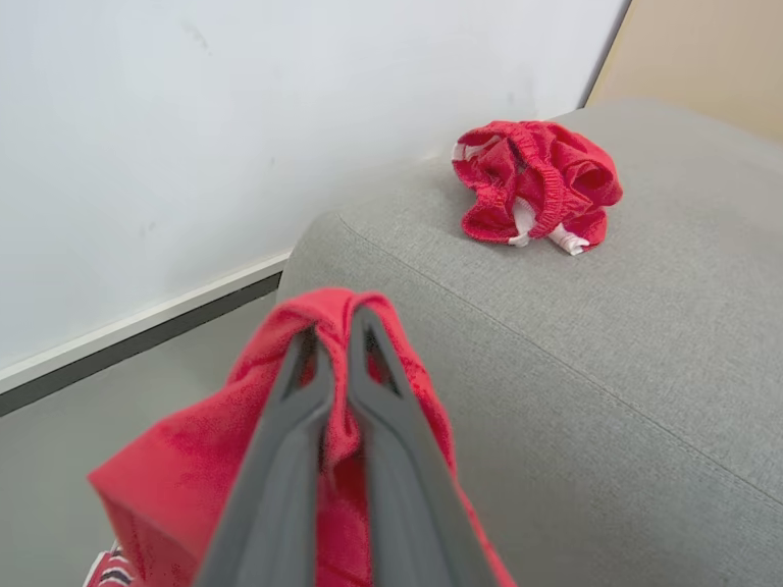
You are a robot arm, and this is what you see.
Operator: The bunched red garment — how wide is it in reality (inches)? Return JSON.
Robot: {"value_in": 5.7}
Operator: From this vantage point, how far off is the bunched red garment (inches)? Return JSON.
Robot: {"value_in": 17.0}
